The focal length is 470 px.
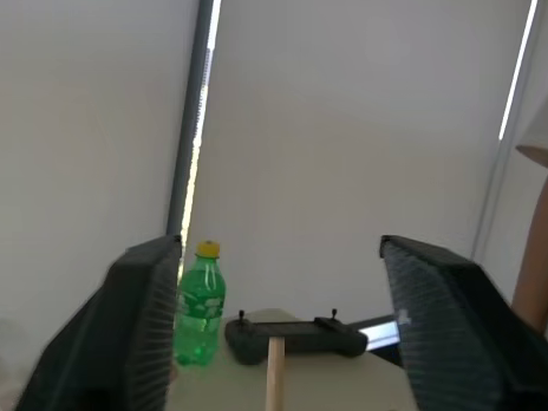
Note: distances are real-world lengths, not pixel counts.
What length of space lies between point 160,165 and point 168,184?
4.5 centimetres

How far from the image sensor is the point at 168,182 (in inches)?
36.43

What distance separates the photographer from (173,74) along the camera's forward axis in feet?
2.90

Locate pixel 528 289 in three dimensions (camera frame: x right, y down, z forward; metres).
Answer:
(0.391, 0.131, 0.739)

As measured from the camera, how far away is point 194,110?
931mm

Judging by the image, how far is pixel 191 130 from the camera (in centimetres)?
93.6

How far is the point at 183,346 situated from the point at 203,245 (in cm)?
13.9

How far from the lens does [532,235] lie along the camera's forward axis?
2.465 ft

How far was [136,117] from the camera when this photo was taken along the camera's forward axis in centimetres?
84.7

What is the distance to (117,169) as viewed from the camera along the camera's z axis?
2.750 feet

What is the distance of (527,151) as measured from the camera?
2.516ft

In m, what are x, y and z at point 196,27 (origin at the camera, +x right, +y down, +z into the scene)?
(-0.151, -0.347, 0.904)

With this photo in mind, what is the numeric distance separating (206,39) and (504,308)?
92.9cm

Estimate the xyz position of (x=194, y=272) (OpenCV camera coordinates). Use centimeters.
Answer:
(-10.8, 9.1, 62.3)

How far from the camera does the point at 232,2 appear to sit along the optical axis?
0.95 m
